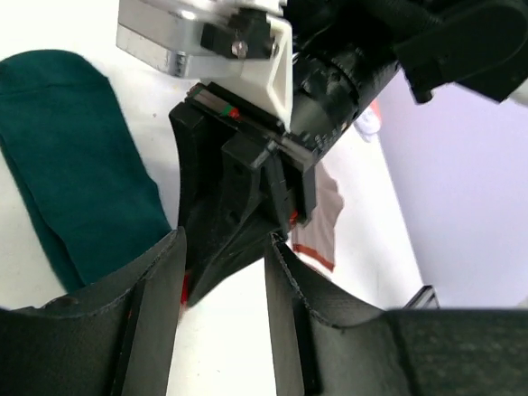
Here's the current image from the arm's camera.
For this image, determine the depth of the dark green knitted sock at pixel 88,191. Answer in cm. Roughly is fine. Say it as you would aloud. -> Twenty-two centimetres.
Which way, and how far, should the hand shift sideways to be centered on the dark green knitted sock at pixel 88,191? Answer in cm. Roughly is fine. Say it as you would aloud. -> Left by nine centimetres.
